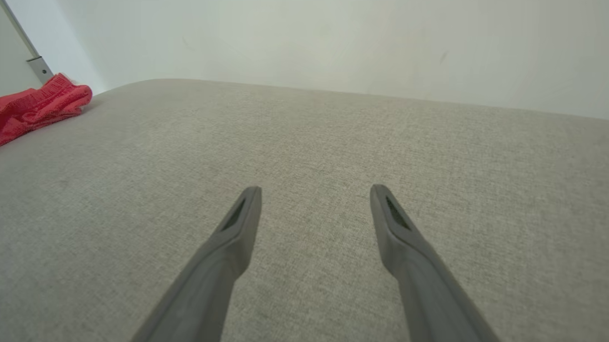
**Question:** What distance is there between the spot at pixel (534,293) and the spot at pixel (70,319) in millimeters?
**Answer:** 203mm

**Question:** What distance separates the spot at pixel (355,220) from the camera in millimeters?
**Answer:** 142mm

**Question:** The spot at pixel (70,319) or the spot at pixel (218,194), which one's closer?
**Answer:** The spot at pixel (70,319)

**Question:** Tell me: the spot at pixel (351,126) or the spot at pixel (534,293), which is nearer the camera?
**Answer:** The spot at pixel (534,293)

**Question:** In this picture, how far from the camera is the spot at pixel (491,200) in millimeters?
**Answer:** 139mm

**Question:** Estimate the real-world distance between the spot at pixel (415,246) and the spot at pixel (218,194). Answer in millimeters.
**Answer:** 134mm

**Question:** Depth reading at the spot at pixel (415,246) in millimeters?
**Answer:** 77mm

